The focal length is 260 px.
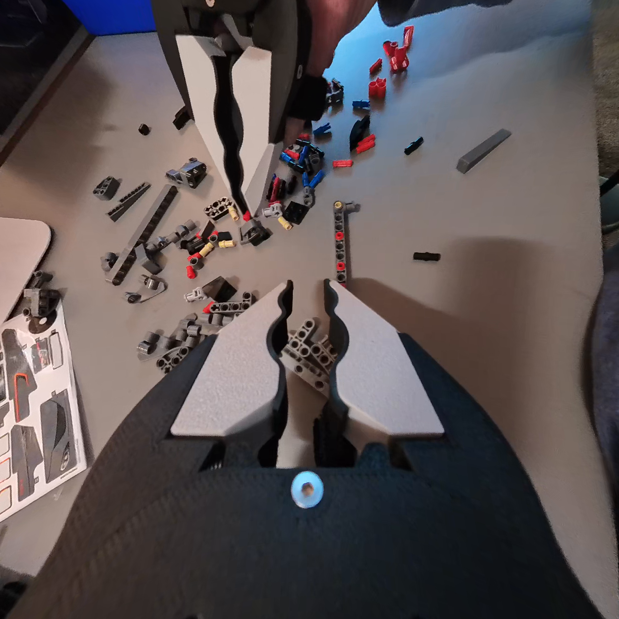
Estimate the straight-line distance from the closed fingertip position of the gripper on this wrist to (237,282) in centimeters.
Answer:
7.2

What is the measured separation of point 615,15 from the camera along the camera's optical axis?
1.16 meters

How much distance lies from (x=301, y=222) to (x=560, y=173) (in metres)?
0.18

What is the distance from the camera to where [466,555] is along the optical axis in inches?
1.63

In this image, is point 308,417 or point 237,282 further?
point 237,282

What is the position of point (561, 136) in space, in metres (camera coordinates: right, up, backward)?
(0.182, 0.124, -0.187)

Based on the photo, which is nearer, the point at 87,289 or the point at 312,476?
the point at 312,476

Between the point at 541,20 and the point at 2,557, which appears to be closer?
the point at 2,557

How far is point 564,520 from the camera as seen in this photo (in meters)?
0.12

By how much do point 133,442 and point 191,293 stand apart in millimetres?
148

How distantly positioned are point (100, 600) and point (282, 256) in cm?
18.1

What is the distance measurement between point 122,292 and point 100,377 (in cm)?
6.9

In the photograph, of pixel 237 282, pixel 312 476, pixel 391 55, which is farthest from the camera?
pixel 391 55

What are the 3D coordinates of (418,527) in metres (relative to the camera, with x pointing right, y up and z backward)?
(0.019, -0.037, -0.044)

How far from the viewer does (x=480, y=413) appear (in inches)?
2.65

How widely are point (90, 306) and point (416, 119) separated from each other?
313 millimetres

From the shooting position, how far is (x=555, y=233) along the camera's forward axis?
6.54 inches

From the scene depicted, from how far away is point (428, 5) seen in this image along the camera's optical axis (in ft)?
0.57

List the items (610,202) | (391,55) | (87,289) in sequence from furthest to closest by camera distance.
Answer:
(610,202), (391,55), (87,289)

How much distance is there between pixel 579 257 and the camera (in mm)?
159

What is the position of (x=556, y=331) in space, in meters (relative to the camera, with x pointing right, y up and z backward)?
(0.141, -0.013, -0.149)

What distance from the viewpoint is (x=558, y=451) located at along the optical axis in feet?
0.43

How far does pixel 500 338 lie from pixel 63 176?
0.43m

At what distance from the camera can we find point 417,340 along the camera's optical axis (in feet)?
0.53

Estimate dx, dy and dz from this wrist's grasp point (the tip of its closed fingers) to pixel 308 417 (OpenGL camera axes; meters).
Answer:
(-0.001, -0.081, -0.007)

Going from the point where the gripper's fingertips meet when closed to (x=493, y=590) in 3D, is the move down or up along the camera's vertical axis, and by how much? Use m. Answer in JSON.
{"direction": "down", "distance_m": 0.057}

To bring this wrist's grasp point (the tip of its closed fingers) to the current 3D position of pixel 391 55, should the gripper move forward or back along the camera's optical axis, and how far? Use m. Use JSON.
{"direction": "forward", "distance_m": 0.093}
